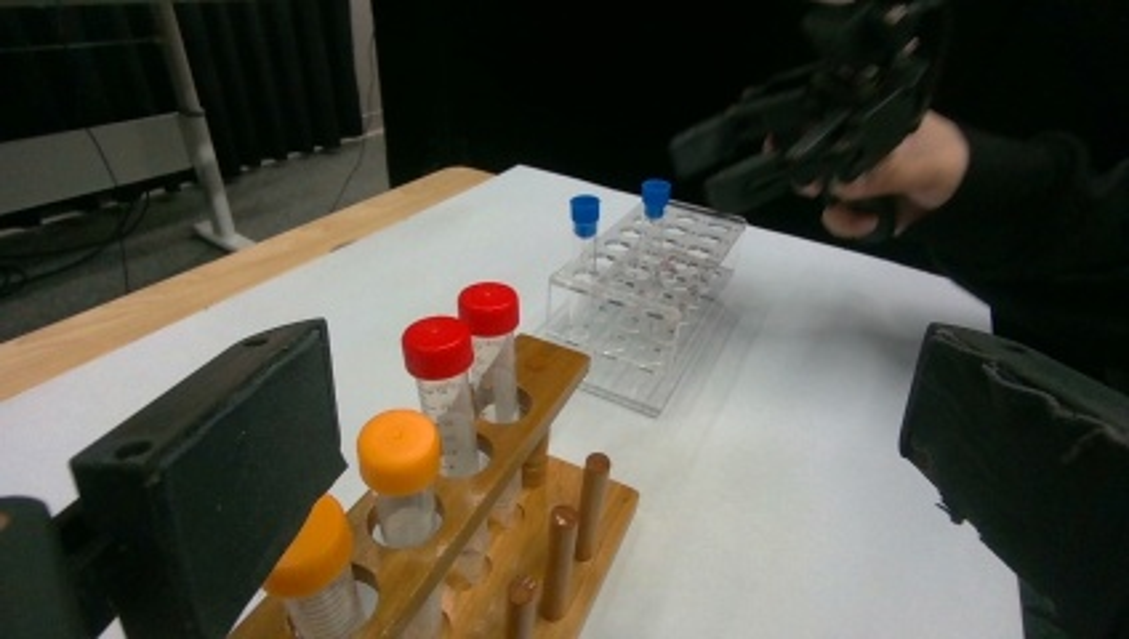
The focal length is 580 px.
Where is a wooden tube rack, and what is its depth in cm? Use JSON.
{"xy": [406, 573], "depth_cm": 16.0}
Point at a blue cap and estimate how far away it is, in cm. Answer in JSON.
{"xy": [587, 203], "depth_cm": 31.4}
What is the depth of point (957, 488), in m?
0.079
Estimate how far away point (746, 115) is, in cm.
35.4
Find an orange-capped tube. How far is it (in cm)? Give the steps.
Pixel: (398, 440)
Endpoints: (366, 479), (432, 479)
Span in the image = 432 - 366 = 66 px
Physical span ≈ 1.6 cm
Depth = focal length × physical span / span in the image = 580 × 1.6 / 66 = 14.1 cm
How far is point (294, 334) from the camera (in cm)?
8.0
